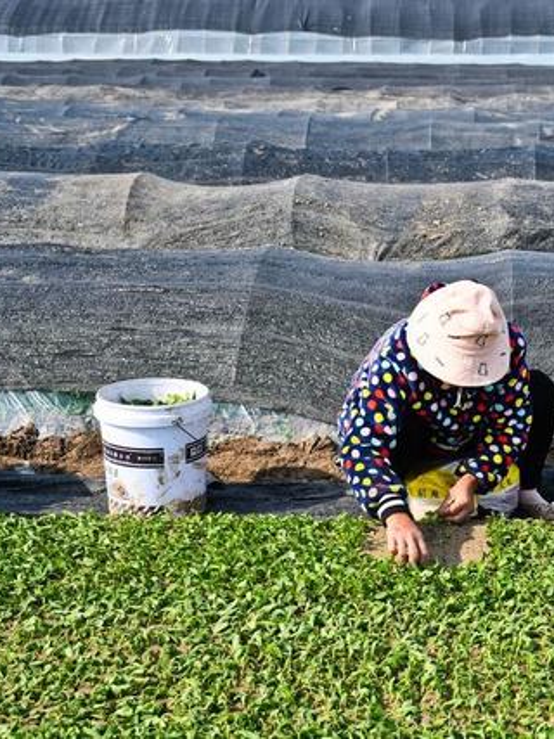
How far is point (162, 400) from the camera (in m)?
5.770
